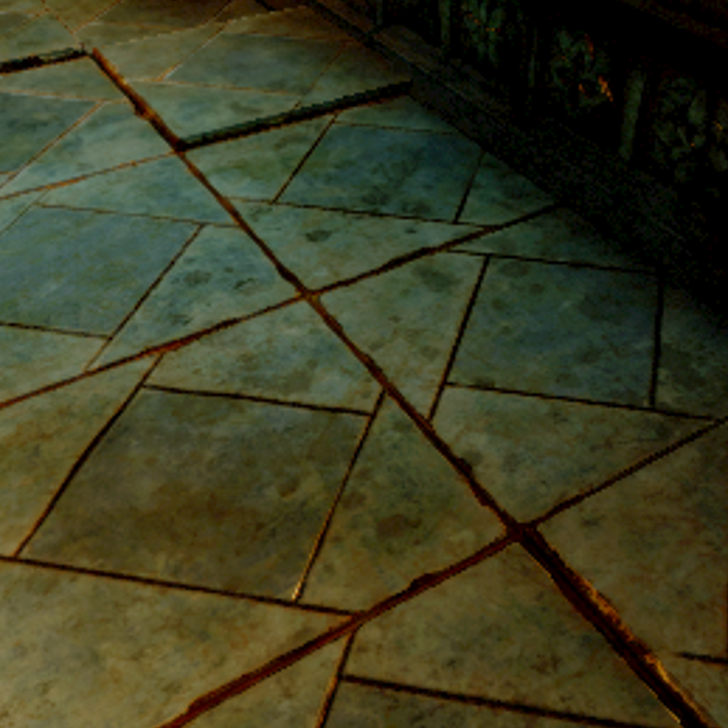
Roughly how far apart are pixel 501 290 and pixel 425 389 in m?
0.44

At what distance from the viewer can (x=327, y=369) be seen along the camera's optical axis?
2.17m

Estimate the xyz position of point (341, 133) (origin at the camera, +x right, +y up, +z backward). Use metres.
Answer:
(-0.07, 0.80, -3.06)

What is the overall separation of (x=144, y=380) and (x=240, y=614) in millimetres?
691

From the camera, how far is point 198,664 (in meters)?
1.61

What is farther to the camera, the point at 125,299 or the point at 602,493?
the point at 125,299

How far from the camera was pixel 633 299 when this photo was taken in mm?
2357

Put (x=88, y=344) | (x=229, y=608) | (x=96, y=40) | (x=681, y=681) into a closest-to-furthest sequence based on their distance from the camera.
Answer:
(x=681, y=681) < (x=229, y=608) < (x=88, y=344) < (x=96, y=40)

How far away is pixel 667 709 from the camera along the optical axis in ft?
5.01

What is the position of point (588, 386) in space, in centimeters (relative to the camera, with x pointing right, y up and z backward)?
(54, -5, -211)

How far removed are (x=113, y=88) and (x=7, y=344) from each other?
145 cm

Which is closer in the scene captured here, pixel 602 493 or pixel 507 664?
pixel 507 664

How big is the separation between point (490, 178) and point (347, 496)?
136 cm

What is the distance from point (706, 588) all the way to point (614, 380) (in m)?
0.61

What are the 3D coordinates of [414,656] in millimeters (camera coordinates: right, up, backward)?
(94, -511, -1613)

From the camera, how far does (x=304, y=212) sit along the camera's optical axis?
2.69m

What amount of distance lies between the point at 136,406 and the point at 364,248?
2.66 feet

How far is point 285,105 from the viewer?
3.15m

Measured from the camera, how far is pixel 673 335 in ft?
7.36

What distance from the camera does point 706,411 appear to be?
6.70 feet

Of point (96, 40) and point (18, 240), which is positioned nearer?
point (18, 240)

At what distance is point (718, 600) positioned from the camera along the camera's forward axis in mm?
1630

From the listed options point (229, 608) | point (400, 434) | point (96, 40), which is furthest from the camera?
point (96, 40)
